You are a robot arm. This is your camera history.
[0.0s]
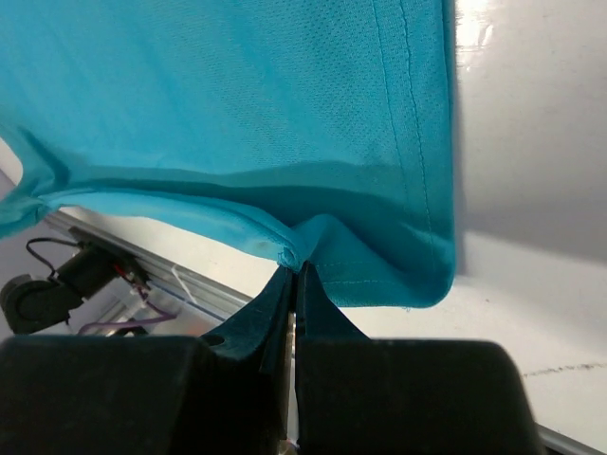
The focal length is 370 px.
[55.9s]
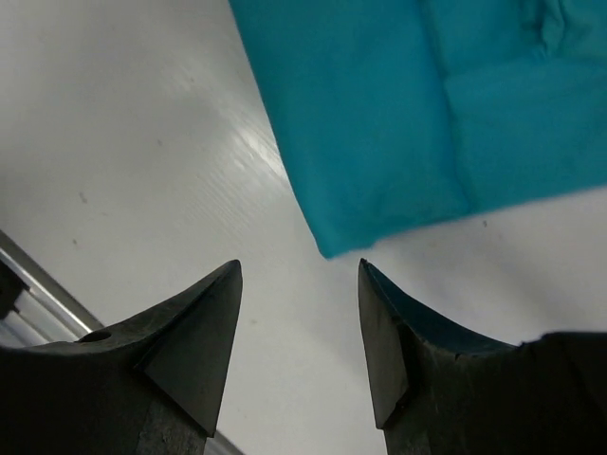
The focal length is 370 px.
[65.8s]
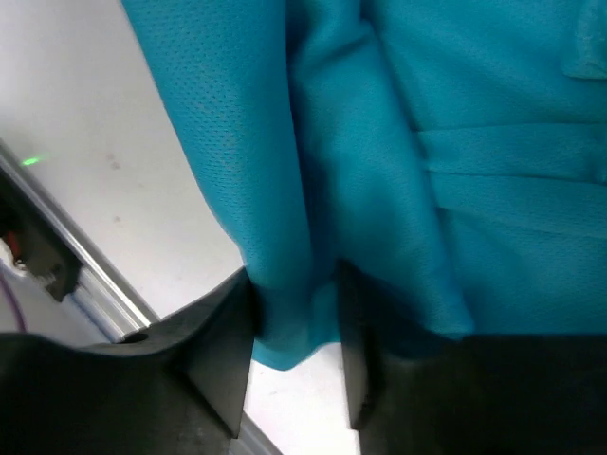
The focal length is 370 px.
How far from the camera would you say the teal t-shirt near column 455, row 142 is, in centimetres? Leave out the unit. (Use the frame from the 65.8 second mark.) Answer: 10
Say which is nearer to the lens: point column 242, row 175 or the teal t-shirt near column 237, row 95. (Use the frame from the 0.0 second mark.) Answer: teal t-shirt near column 237, row 95
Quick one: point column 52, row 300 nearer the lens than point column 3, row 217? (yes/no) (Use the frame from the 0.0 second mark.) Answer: no
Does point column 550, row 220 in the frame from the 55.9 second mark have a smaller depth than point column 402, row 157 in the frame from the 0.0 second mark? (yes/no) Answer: no
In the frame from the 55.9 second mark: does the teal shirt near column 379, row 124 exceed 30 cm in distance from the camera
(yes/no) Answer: no
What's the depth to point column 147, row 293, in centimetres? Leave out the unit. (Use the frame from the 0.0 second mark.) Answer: 57
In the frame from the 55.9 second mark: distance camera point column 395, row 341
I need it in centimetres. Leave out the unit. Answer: 8
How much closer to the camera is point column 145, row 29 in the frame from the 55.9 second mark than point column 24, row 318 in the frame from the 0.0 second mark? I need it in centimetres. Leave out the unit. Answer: 22
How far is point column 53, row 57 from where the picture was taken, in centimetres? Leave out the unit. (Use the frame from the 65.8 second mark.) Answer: 19
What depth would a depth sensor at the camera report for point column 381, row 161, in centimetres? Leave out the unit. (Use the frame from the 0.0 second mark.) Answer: 14
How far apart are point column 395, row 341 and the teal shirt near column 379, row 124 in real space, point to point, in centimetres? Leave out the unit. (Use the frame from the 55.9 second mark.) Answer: 16
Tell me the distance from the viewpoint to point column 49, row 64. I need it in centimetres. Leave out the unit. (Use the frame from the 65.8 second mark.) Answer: 20
